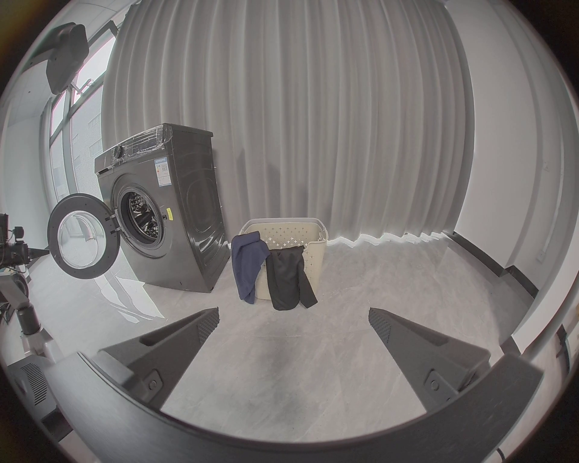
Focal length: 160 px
What's the depth to the point at (213, 249)?
Answer:
86.7 centimeters
The point at (300, 213) is further than the point at (217, 223) by how much?
Answer:
23.4 centimeters
Of the point at (240, 338) and the point at (428, 176), which one is farther from the camera?
Answer:
the point at (428, 176)
how far away is the point at (240, 338) from the point at (300, 213)
Answer:
88.7 centimeters
Along the viewing direction, how far away is the point at (169, 118)?
Answer:
79.2 centimeters
Looking at this photo, what's the depth of the point at (259, 155)?
Answer:
101.5 centimeters
Straight-line distance, the point at (259, 155) to the point at (169, 118)?
Answer:
74.4 centimeters
